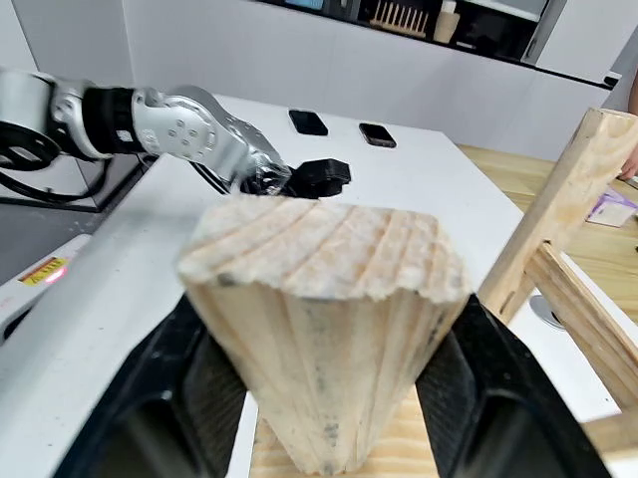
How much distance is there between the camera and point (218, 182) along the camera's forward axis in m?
0.315

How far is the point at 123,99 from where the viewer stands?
26.5cm

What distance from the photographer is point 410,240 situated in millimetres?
65

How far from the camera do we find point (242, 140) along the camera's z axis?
0.950 feet

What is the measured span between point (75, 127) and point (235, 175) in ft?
0.447

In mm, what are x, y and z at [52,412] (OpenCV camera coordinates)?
(-190, 114, 208)

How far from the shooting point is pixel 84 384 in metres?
0.225

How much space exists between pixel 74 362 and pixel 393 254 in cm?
28.7

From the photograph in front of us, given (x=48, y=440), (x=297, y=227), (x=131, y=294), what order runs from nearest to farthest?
(x=297, y=227)
(x=48, y=440)
(x=131, y=294)

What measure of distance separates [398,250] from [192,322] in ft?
0.146

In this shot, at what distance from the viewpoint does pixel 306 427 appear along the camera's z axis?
0.085m

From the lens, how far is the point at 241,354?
0.213 ft

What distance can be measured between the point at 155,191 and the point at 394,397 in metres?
0.454

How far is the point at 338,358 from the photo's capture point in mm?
64

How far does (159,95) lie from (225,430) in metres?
0.302

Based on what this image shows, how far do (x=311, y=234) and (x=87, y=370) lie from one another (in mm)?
266

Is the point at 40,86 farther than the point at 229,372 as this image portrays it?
Yes

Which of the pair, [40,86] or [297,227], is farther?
[40,86]

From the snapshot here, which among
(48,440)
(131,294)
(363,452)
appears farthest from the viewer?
(131,294)

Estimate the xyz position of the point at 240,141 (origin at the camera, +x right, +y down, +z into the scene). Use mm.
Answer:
(-81, -101, 288)

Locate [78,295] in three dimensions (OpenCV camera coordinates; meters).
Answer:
(-0.231, 0.044, 0.283)

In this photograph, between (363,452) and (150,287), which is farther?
(150,287)

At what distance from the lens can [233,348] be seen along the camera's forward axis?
0.064 meters
